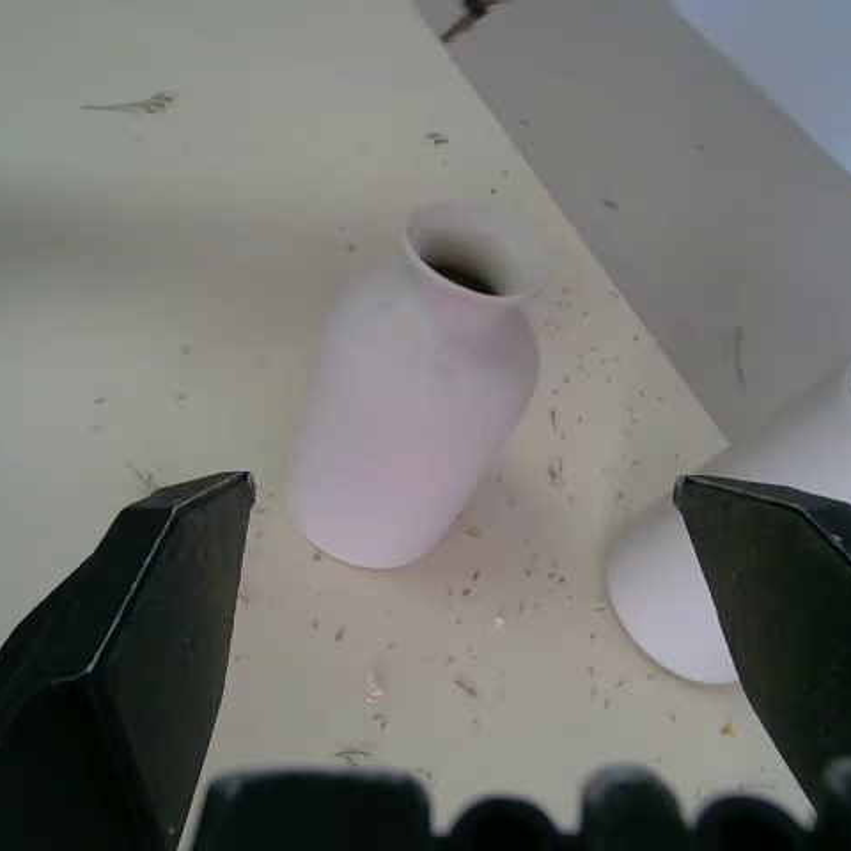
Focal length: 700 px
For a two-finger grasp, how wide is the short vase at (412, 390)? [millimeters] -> 71 mm
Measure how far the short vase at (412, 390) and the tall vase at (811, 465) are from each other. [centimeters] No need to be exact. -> 14 cm
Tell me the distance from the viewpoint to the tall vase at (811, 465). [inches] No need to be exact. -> 9 in
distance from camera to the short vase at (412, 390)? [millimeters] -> 218 mm
